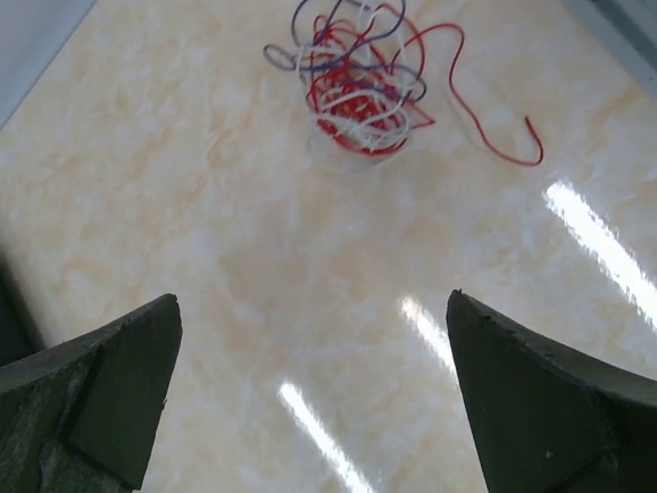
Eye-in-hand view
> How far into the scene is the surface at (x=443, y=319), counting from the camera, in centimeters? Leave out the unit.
30.1
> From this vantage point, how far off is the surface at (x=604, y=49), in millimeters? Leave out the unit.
257
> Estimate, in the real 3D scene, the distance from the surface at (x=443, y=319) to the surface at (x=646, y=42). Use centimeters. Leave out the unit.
20.2
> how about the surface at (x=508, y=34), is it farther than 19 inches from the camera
nope
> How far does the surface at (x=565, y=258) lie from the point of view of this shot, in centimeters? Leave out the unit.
27.4
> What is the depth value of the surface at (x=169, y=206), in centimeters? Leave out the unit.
36.5
